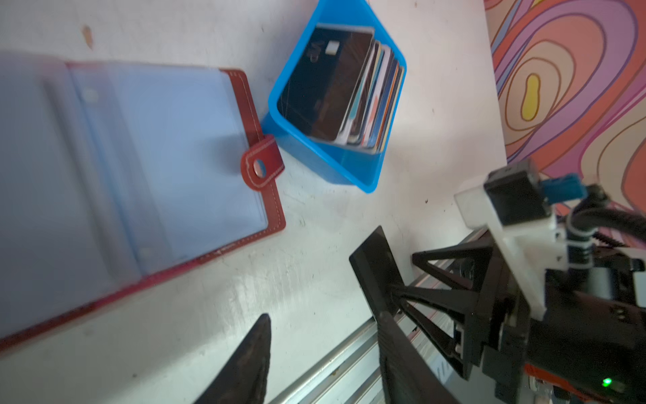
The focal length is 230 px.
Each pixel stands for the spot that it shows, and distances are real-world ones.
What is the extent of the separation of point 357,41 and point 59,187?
18.8 centimetres

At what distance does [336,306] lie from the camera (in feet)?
0.628

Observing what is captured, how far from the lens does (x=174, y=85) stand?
124mm

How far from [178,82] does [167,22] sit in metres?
0.036

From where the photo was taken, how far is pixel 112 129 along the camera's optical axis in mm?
107

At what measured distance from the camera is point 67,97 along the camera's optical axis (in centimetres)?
9.9

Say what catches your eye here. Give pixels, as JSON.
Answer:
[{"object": "blue tray", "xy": [350, 164]}]

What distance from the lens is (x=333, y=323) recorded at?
189 mm

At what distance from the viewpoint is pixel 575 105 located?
1.537 ft

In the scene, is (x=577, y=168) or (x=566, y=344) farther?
(x=577, y=168)

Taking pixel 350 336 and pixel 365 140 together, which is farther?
pixel 350 336

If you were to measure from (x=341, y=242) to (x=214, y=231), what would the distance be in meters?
0.105

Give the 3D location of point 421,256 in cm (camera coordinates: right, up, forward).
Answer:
(10.7, -6.0, 25.1)

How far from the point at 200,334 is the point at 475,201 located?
18.8 centimetres

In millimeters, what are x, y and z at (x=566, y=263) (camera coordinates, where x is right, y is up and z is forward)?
(152, -38, 142)

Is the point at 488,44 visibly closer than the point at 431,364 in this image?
No

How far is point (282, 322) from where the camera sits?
16.1 centimetres

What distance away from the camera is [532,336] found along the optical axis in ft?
0.511
